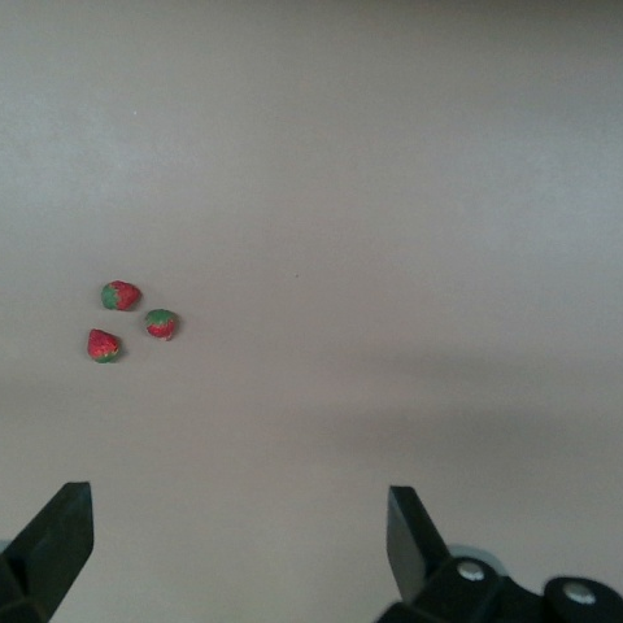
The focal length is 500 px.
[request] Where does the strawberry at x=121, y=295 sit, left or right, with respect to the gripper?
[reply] left
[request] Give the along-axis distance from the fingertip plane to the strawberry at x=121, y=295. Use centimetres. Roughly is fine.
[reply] 38
